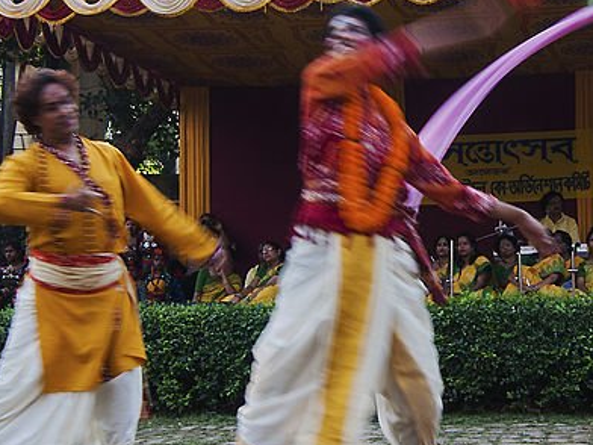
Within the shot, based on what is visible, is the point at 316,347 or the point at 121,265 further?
the point at 121,265

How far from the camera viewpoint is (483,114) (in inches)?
539

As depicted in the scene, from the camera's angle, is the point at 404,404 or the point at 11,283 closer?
the point at 404,404

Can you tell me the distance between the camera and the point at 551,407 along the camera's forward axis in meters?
8.61

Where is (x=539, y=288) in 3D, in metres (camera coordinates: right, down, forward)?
(1.97, 0.54, 9.40)

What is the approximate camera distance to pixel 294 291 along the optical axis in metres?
4.10

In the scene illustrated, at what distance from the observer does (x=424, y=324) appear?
421 cm

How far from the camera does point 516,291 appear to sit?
29.8 feet

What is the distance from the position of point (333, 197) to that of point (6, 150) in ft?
48.1

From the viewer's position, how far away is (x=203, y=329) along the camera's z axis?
9434mm

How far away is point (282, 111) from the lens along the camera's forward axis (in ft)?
47.9

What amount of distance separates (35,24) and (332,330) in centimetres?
817

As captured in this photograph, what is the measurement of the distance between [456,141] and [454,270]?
2277mm

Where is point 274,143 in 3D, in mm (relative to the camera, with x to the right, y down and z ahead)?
(-258, -980, 14565)

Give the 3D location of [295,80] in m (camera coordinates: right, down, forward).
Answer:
(0.00, -1.72, 14.33)

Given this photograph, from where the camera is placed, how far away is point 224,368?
9.37 m

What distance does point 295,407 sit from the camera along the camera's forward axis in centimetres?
401

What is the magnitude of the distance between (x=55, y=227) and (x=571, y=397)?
15.5ft

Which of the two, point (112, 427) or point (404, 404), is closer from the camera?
point (404, 404)

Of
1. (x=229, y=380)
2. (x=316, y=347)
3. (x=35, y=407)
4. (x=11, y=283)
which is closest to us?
(x=316, y=347)

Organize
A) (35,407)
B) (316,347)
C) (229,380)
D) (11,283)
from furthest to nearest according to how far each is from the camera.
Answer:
(11,283) → (229,380) → (35,407) → (316,347)

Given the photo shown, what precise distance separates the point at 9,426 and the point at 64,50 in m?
7.90

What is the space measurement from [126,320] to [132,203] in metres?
0.49
